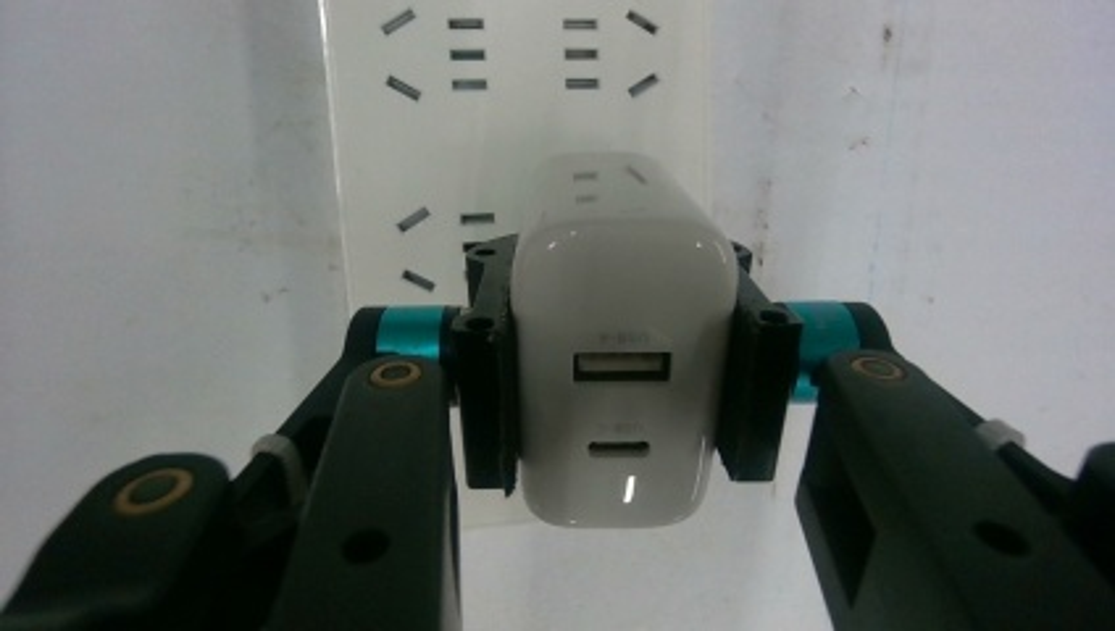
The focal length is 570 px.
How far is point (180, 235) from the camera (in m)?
0.15
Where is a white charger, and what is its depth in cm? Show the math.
Location: (624, 272)
Opposite edges: (519, 336), (727, 345)
Size in the image = √((727 - 519)² + (345 - 336)²) = 208 px
Real size ≈ 3.2 cm
Distance from the camera = focal length · real size / size in the image = 570 · 3.2 / 208 = 8.8 cm
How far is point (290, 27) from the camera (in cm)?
14.5
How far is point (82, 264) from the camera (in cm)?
14.6
